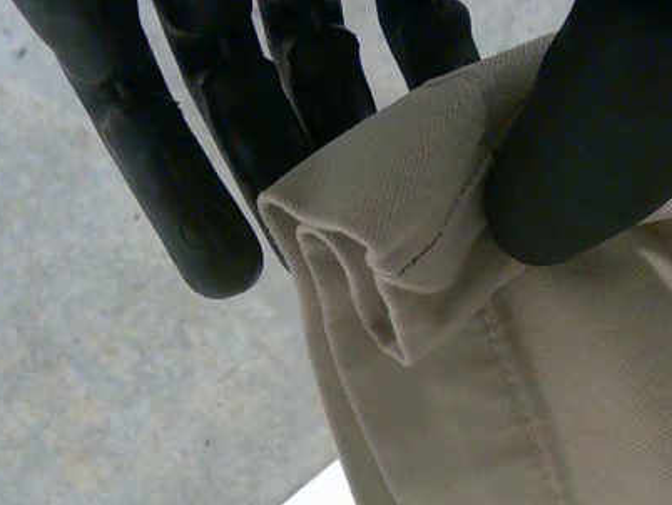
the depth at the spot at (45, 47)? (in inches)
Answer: 24.5 in
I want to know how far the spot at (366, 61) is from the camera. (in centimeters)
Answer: 71.3 cm
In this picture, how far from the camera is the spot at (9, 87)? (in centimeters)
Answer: 61.2 cm
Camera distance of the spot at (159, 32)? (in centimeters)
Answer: 64.8 cm
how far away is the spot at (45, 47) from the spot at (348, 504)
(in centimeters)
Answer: 49.5 cm
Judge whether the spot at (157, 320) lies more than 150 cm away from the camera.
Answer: No
